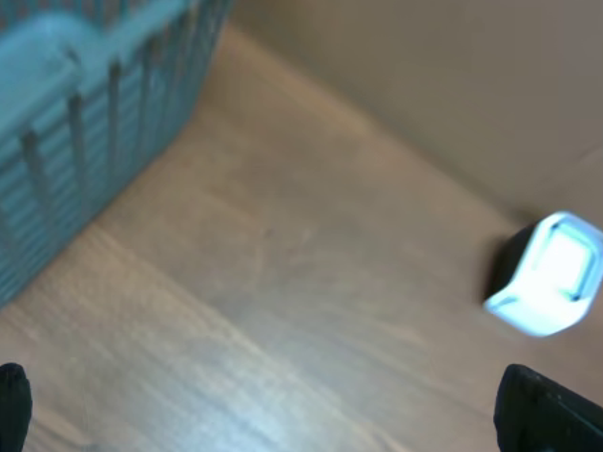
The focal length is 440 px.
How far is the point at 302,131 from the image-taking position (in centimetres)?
60.6

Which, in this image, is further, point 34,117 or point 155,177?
point 155,177

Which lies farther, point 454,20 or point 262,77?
point 262,77

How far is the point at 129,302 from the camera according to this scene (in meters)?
0.427

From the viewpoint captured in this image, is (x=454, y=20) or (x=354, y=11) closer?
(x=454, y=20)

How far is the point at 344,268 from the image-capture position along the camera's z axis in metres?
0.534

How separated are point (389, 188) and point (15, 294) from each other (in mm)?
462

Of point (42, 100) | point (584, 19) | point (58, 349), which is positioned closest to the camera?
point (42, 100)

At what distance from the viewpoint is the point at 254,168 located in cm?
55.1

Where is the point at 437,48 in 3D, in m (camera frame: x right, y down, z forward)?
(0.166, -0.221, 0.567)

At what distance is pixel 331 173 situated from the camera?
1.937 feet

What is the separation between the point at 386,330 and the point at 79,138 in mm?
385

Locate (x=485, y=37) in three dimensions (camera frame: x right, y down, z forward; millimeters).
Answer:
(210, -217, 531)

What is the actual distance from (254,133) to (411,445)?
0.409 meters

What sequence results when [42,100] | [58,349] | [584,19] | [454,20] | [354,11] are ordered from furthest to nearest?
[354,11], [454,20], [584,19], [58,349], [42,100]

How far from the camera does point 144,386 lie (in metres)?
0.399

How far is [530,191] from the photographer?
635mm

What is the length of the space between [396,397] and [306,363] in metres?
0.107

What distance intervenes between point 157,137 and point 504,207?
1.643 feet

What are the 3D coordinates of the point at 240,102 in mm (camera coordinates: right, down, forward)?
(-84, -167, 591)

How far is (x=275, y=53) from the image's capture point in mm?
655

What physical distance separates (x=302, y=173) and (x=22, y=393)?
1.644 ft

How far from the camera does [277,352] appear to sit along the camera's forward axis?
1.508ft
